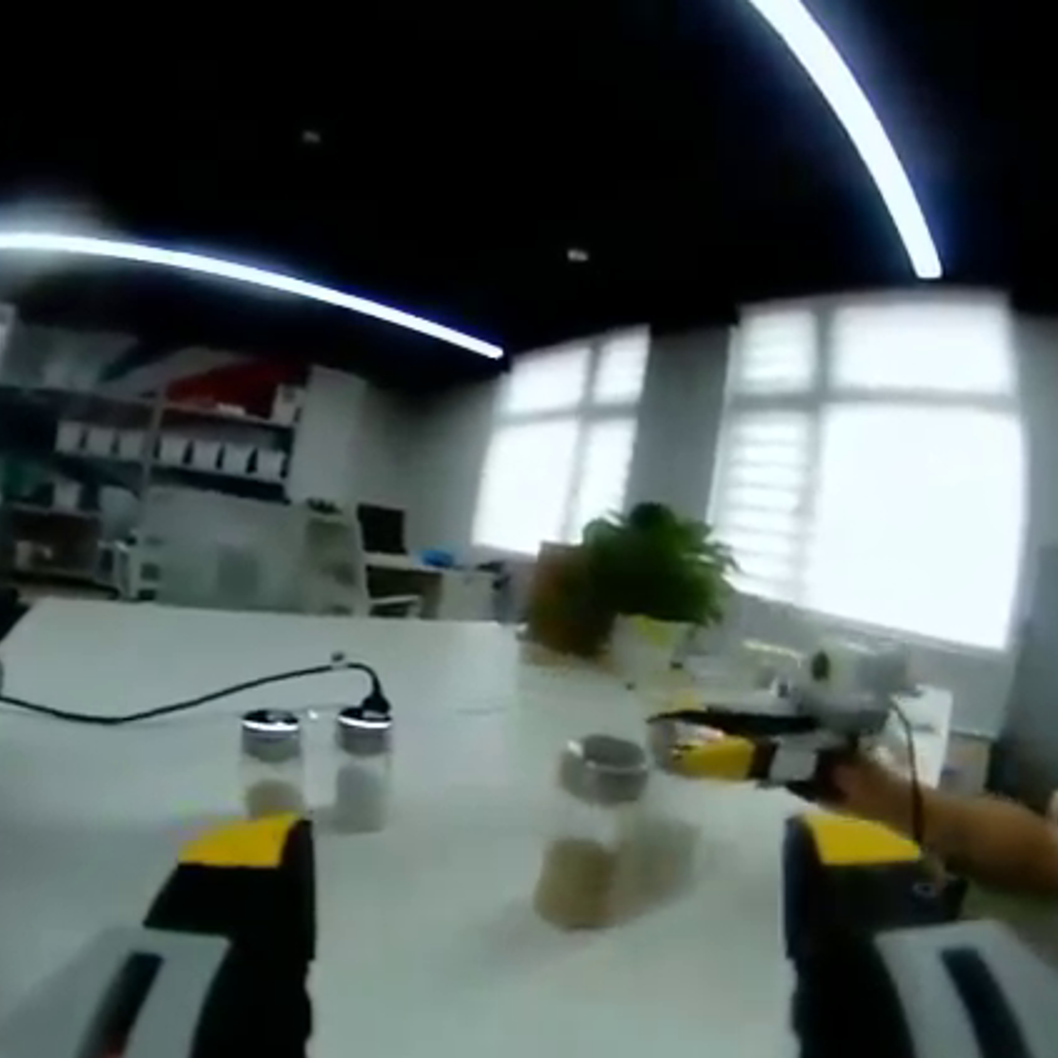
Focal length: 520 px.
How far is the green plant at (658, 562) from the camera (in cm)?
116.2
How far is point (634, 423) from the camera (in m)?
3.316
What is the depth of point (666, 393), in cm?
308.4
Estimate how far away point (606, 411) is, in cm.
350.7
